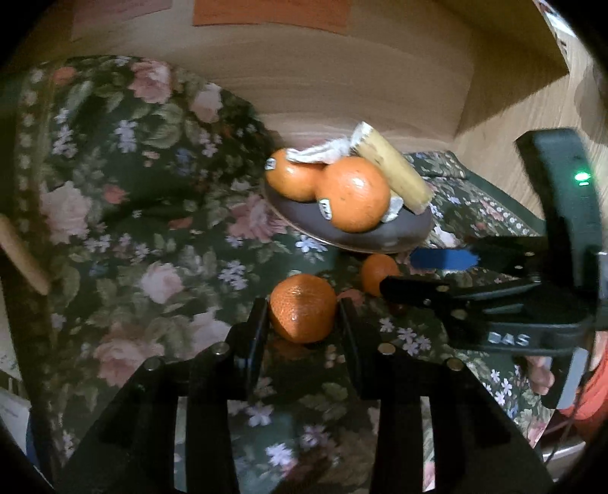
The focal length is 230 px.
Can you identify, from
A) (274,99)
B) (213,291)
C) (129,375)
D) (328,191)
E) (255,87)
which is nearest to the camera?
(129,375)

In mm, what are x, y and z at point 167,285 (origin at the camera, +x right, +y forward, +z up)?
(-104, 157, -31)

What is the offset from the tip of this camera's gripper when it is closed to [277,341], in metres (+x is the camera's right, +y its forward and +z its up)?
(-0.017, 0.010, -0.027)

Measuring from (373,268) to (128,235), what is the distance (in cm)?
21.6

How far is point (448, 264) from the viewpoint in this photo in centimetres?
16.3

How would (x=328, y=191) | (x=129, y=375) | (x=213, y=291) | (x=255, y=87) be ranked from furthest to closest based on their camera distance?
1. (x=255, y=87)
2. (x=328, y=191)
3. (x=213, y=291)
4. (x=129, y=375)

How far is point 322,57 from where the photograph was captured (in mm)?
244

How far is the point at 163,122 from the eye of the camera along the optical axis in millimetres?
156

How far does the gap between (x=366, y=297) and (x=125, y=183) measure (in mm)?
224

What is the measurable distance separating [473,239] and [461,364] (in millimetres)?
254

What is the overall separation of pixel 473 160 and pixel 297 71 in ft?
1.30

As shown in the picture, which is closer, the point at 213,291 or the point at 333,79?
the point at 213,291

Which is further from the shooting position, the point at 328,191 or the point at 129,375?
the point at 328,191

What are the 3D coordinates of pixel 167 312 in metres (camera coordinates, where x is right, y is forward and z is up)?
(-0.097, 0.142, -0.048)

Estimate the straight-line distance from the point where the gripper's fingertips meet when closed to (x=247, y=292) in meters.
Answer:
0.06

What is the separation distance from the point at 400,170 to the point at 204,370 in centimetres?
23.3

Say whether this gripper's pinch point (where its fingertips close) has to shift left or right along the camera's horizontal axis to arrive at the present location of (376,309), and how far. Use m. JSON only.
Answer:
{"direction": "right", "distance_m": 0.055}

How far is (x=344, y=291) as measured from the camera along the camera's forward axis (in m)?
0.18

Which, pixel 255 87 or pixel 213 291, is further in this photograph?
pixel 255 87

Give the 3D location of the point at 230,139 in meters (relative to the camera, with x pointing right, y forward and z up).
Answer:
(-0.081, 0.233, 0.118)

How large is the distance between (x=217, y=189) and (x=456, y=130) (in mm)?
507

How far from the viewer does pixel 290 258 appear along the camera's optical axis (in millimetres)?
195

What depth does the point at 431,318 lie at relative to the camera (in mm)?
162

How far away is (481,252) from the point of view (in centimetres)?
14.3

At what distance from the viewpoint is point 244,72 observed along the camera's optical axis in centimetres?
23.2

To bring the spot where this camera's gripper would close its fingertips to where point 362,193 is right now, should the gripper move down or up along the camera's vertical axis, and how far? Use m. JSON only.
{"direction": "up", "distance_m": 0.075}

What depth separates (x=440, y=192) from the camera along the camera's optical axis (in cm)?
31.9
